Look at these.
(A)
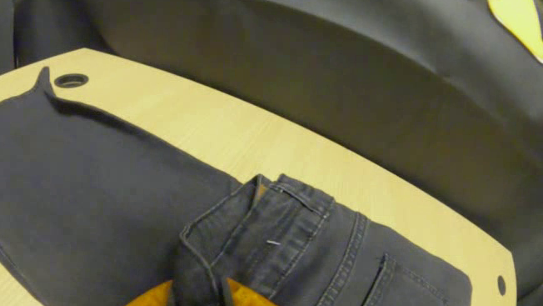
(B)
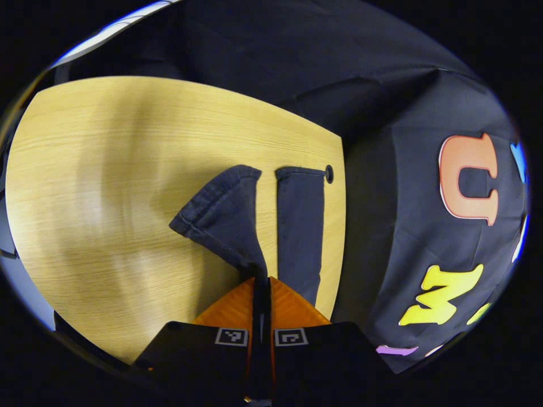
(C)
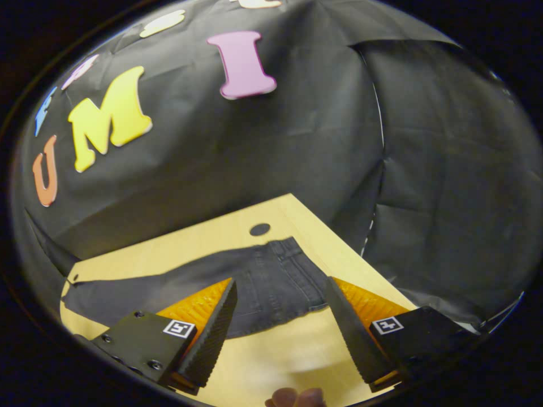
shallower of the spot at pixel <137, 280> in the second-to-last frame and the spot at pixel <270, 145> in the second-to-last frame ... spot at pixel <137, 280> in the second-to-last frame
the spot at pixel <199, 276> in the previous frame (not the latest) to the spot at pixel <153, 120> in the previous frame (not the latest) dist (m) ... 0.23
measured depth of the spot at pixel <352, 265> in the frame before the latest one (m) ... 0.63
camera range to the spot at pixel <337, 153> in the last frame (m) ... 0.58
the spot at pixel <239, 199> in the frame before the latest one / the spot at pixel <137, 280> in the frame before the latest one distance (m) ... 0.17
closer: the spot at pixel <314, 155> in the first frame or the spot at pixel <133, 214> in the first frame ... spot at pixel <133, 214> in the first frame
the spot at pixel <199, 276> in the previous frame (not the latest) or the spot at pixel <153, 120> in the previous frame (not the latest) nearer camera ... spot at pixel <153, 120> in the previous frame (not the latest)
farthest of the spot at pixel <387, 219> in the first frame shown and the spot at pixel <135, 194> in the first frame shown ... spot at pixel <387, 219> in the first frame shown
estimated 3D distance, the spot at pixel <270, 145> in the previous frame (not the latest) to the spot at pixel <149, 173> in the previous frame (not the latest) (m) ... 0.21
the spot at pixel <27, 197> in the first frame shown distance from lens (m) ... 0.14
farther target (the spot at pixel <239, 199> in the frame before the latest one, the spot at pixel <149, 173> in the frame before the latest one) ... spot at pixel <239, 199> in the frame before the latest one
